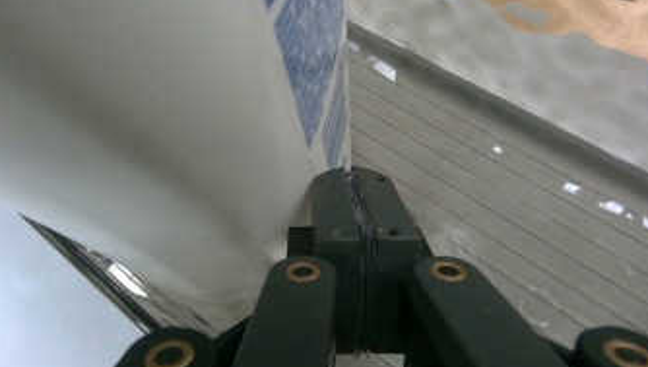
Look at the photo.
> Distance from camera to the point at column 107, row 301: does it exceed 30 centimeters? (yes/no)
No
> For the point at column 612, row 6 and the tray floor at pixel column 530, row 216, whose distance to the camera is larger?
The tray floor at pixel column 530, row 216
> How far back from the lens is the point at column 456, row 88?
~19.2 centimeters
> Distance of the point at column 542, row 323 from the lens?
~15.1 centimeters
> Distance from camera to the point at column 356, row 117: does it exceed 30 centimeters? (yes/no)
No
